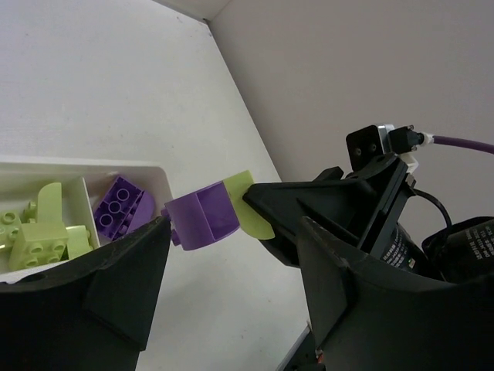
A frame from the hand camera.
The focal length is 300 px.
1. Suppose a depth sensor's output is colored so far things are bright and near things are dark. Which of the purple brick at [120, 207] or the purple block at [202, 220] shows up darker?
the purple block
2. Which side of centre would the tray at [115, 166] appear on in a copy of this photo wrongly mirrored left-to-right twice, left or right?
left
3. To crop the purple block at [202, 220] out of this picture while leaving the purple brick at [120, 207] in, which edge, right or left, should the crop come from?
right
4. Which side of the purple brick at [120, 207] is the midpoint between the purple brick at [120, 207] and the purple block at [202, 220], right or left?
right
5. Hit the tray at [115, 166] from its left side, as seen in the image: would it move toward the picture's middle?
yes
